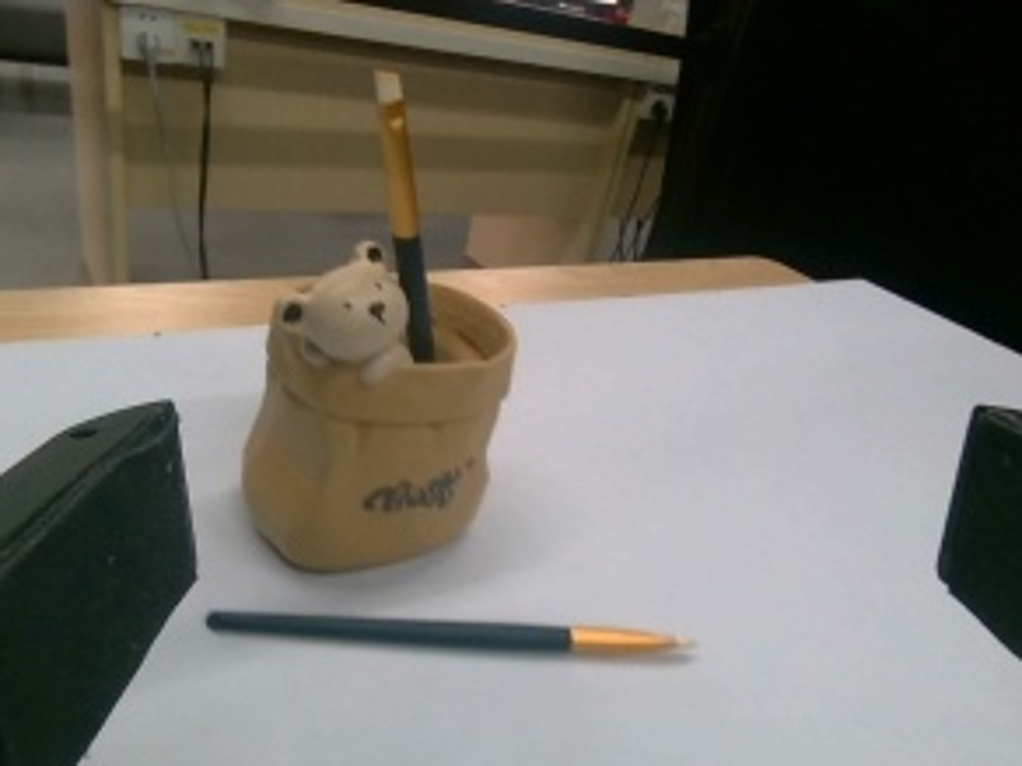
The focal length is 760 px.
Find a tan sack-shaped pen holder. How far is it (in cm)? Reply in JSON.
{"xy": [376, 438], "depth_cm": 22.3}
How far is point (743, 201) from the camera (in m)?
1.462
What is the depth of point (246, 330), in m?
0.377
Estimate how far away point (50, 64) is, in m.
3.195
